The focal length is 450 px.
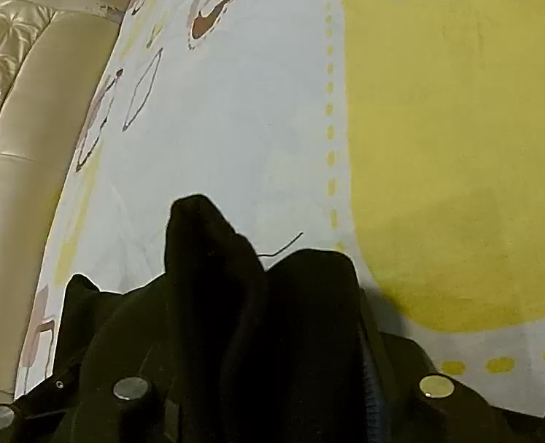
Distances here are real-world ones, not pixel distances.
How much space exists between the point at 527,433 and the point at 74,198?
92.6 cm

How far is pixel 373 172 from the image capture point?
0.138 meters

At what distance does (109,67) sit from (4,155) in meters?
0.395

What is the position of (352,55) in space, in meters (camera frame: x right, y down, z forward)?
(0.031, -0.065, 0.168)

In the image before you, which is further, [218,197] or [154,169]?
[154,169]

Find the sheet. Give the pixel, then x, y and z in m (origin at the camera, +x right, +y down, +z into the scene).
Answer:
(540,83), at (0.065, -0.033, 0.093)

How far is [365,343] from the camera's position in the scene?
90 millimetres

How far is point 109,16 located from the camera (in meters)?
1.390

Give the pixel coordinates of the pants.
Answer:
[256,303]

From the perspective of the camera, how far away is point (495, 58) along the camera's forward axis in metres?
0.107

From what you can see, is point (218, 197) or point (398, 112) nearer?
point (398, 112)

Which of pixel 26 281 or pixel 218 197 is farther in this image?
pixel 26 281

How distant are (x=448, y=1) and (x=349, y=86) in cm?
5.0

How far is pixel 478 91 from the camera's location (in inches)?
4.32

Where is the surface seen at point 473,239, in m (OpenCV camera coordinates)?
(0.047, 0.005, 0.100)

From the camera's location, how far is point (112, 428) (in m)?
0.067

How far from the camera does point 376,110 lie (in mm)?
146

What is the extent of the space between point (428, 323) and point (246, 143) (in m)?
0.148

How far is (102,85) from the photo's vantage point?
118.3 cm
